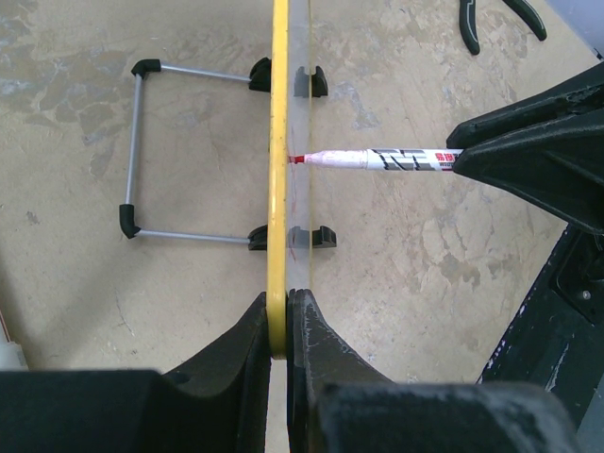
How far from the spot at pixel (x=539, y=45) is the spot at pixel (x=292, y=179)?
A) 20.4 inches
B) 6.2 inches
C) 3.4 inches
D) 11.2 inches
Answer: A) 20.4 inches
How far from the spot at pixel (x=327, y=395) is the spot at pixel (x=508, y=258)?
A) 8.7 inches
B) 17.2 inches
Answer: B) 17.2 inches
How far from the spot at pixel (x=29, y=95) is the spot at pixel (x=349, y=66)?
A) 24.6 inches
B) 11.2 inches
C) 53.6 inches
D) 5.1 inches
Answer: B) 11.2 inches
